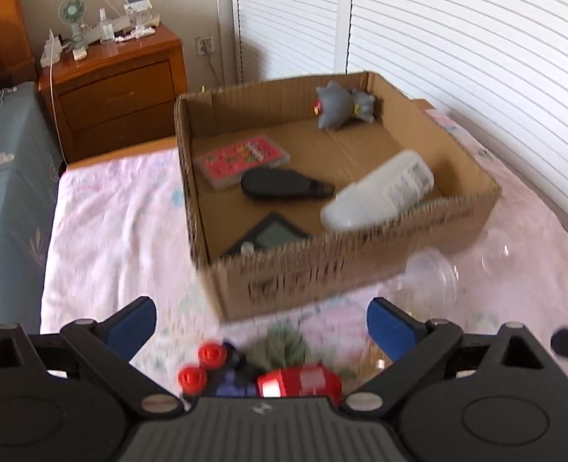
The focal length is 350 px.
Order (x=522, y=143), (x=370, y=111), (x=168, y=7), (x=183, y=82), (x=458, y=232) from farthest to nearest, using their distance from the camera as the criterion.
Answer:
(x=168, y=7) → (x=183, y=82) → (x=522, y=143) → (x=370, y=111) → (x=458, y=232)

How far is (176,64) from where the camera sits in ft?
3.211

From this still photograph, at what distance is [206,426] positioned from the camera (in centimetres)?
5.4

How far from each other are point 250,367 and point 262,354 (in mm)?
30

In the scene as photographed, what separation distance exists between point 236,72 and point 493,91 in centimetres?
126.3

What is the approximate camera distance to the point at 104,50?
0.899m

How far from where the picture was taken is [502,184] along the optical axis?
0.362 meters

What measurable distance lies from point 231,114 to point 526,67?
45.4cm

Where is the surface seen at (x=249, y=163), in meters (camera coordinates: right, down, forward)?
(-0.034, -0.068, 0.344)

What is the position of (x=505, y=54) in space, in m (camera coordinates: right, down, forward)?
(0.359, -0.273, 0.416)

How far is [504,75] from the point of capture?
43.8cm

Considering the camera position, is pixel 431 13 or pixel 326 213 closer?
pixel 326 213

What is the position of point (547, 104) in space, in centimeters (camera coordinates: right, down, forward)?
(40.5, -18.5, 38.9)

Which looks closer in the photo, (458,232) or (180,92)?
(458,232)

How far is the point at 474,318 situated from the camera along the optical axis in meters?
0.256

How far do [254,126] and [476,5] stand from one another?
1.404ft

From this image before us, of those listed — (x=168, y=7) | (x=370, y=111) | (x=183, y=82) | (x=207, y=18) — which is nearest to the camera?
(x=370, y=111)

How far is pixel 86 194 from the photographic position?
351 mm

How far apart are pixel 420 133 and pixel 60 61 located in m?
1.120

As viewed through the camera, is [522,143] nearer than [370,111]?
No

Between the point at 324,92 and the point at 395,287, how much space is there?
23.4cm

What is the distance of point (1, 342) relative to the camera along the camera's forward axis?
0.221ft

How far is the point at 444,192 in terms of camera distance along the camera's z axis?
1.080 feet
